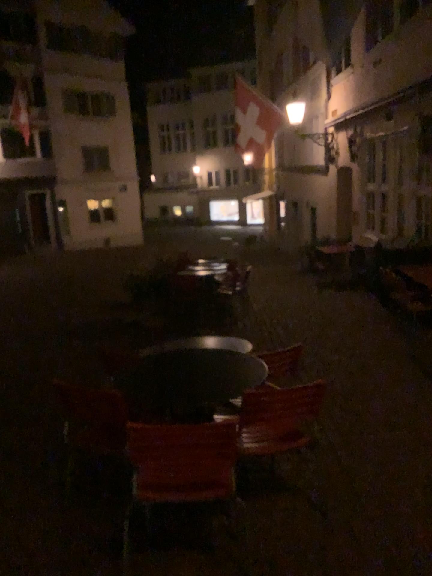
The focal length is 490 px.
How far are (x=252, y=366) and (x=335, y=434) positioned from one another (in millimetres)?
1245

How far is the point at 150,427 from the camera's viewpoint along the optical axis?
1.88 meters

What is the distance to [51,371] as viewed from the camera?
4941 mm

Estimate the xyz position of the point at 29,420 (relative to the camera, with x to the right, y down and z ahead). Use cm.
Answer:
(-143, 107, 374)

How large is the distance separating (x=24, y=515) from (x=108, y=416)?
78cm

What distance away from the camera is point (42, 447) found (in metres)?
3.30

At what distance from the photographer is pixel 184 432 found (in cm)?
188

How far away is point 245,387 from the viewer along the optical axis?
236 centimetres

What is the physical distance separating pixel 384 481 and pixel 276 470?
0.62 meters

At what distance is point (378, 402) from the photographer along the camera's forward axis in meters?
3.90

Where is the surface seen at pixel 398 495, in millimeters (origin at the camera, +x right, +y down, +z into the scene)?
(1001, 1166, 2654)

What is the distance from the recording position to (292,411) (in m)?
2.40

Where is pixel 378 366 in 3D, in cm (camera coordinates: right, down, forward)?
(159, 83, 473)

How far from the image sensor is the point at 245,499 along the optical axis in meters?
2.67

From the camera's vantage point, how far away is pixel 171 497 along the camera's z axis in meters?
2.03
